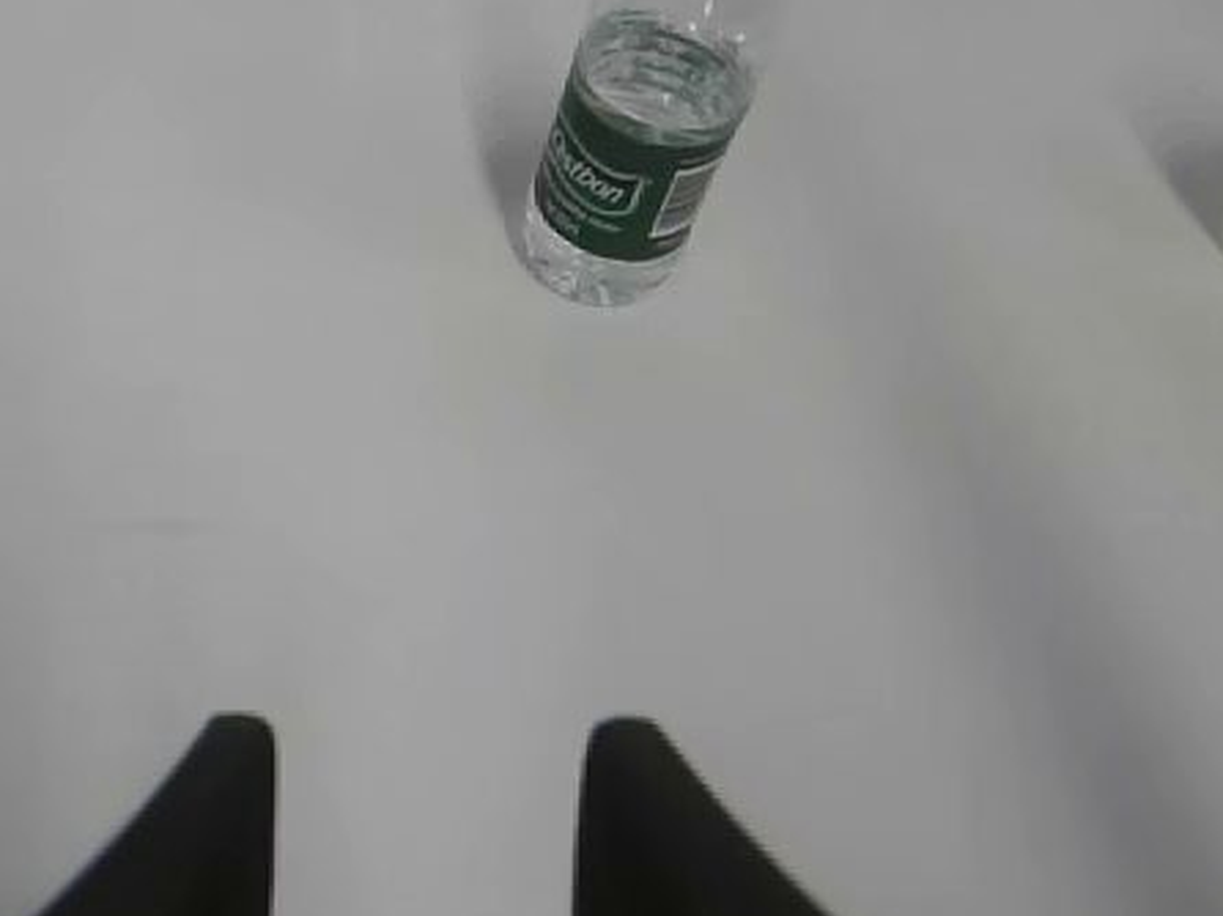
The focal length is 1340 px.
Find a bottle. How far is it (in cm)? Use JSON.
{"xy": [681, 17], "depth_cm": 39.8}
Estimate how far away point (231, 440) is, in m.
0.422
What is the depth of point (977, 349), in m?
0.490
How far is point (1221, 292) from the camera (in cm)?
52.7
